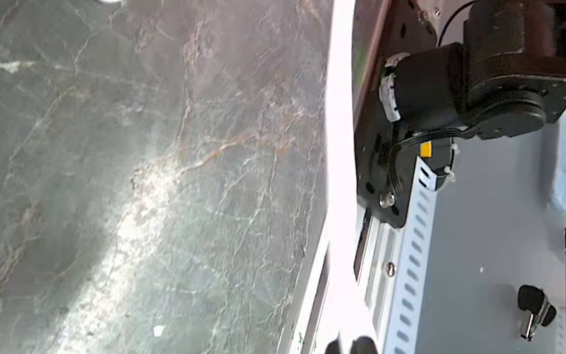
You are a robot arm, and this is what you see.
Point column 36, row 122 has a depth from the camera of 20.9 cm.
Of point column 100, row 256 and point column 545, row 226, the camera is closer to point column 100, row 256.
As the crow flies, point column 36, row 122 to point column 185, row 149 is 6.9 cm.
